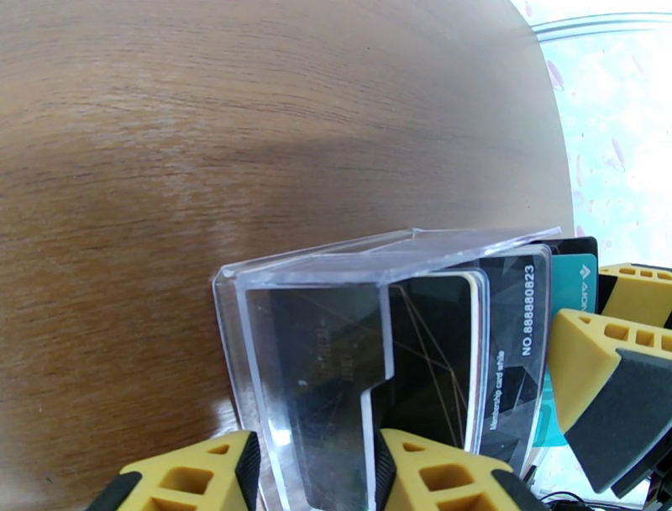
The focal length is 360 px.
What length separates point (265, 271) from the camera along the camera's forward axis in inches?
3.64

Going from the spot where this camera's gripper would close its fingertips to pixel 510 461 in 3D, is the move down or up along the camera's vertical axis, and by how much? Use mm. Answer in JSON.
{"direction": "down", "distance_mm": 17}

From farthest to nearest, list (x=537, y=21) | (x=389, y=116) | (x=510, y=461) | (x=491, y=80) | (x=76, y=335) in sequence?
(x=537, y=21), (x=491, y=80), (x=389, y=116), (x=510, y=461), (x=76, y=335)

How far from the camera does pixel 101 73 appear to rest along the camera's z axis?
0.224 ft

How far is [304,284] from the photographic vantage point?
0.081 metres

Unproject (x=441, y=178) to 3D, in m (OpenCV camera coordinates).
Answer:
(0.061, -0.043, 0.166)

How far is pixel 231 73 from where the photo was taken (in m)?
0.093

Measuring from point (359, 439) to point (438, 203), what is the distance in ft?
0.399

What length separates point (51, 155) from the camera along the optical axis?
6.3cm

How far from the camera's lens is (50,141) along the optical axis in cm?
6.2

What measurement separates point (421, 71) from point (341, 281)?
0.456ft

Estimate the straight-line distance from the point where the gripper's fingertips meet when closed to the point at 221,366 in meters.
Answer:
0.037

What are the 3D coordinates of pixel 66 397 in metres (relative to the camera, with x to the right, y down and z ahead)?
(-0.064, 0.033, 0.067)

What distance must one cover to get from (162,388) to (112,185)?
55 millimetres

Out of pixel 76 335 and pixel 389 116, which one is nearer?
pixel 76 335

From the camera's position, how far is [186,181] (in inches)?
3.45

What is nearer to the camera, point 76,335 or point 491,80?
point 76,335

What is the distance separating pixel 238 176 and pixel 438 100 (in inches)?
4.96

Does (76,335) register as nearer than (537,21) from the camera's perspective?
Yes

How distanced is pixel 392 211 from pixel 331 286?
0.241 feet

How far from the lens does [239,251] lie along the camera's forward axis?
0.099 m

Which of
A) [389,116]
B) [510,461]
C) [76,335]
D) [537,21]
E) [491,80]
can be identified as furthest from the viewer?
[537,21]

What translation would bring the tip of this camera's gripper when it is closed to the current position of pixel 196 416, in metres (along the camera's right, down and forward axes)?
(-0.038, -0.005, 0.001)

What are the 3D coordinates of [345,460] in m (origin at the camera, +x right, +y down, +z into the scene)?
(0.007, 0.051, 0.082)

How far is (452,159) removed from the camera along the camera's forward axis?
0.173 metres

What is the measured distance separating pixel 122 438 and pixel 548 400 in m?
0.147

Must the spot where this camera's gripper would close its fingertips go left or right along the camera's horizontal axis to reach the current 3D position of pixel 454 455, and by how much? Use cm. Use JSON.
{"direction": "right", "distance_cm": 2.9}
